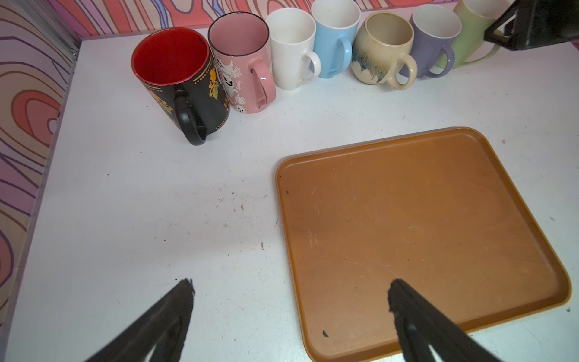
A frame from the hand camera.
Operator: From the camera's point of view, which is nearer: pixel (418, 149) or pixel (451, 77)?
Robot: pixel (418, 149)
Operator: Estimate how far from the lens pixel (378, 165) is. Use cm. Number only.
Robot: 34.3
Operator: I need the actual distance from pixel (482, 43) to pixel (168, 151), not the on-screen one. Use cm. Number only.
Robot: 60.4
